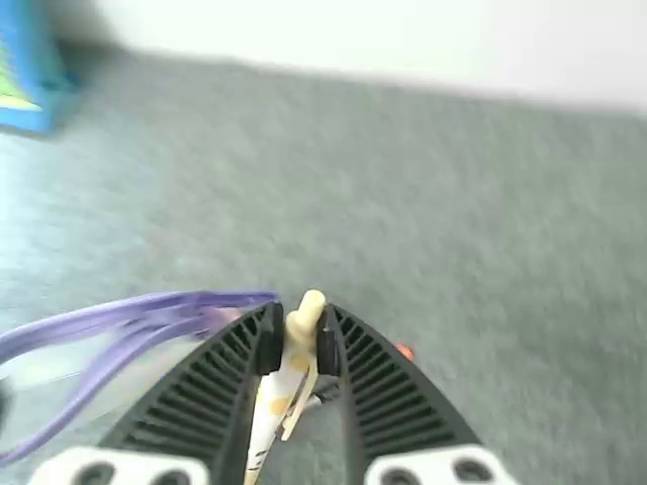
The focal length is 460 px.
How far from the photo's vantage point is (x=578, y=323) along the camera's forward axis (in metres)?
0.356

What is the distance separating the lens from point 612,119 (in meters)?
0.431

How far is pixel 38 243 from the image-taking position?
0.478 meters

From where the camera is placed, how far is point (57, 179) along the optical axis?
0.517 meters

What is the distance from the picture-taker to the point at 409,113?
473 mm

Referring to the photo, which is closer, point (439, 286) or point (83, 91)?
point (439, 286)

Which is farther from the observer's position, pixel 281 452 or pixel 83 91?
pixel 83 91

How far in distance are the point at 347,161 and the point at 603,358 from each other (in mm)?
274

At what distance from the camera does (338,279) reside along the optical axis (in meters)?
0.404

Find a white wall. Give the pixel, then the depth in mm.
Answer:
[404,41], 455 mm

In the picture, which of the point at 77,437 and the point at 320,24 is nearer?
the point at 77,437

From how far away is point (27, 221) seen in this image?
1.621 feet

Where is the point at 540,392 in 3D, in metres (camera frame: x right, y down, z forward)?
(0.163, 0.113, 0.340)

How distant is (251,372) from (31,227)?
0.481m

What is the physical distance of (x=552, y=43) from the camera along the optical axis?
41.5cm

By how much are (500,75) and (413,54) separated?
88 millimetres

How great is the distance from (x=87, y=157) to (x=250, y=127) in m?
0.191

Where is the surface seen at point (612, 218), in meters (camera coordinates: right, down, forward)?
(0.247, -0.017, 0.388)
